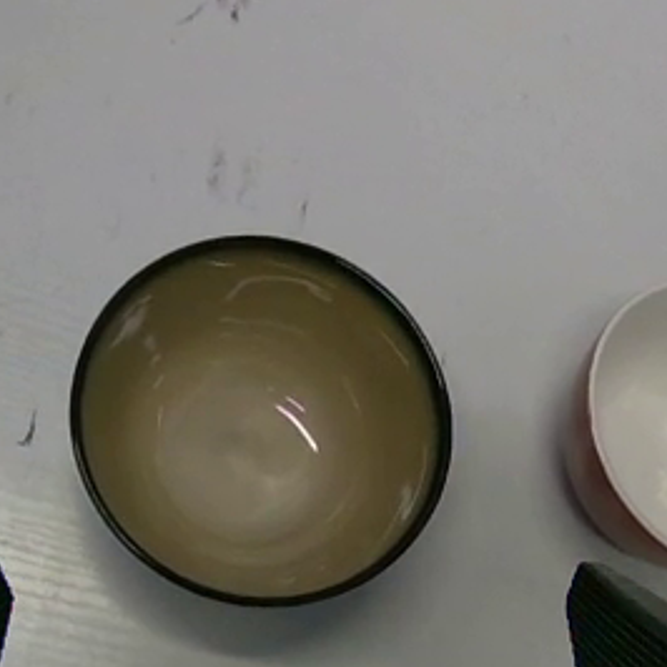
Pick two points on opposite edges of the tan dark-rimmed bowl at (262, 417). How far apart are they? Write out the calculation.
Real size ≈ 12.3 cm
Edge pixels: (71, 421), (450, 421)
Size in the image = 450 - 71 = 379 px
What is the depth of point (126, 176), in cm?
39.4
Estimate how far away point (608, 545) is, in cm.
40.4
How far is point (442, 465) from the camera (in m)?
0.323
